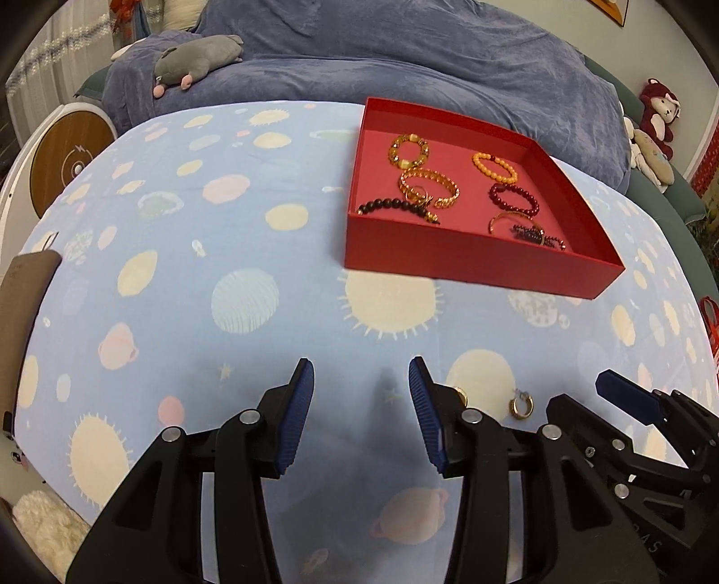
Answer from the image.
Comparing the point at [156, 215] and the point at [336, 381], the more distant object is the point at [156, 215].
Of the pair the point at [345, 457] and the point at [451, 76], the one farther out is the point at [451, 76].
As far as I can tell, the point at [190, 140] is 29.4 cm from the camera.
Between the point at [328, 392] and the point at [272, 174], the one closer to the camera is the point at [328, 392].
The distance of the point at [451, 76] from the point at [190, 140] is about 106.9 cm.
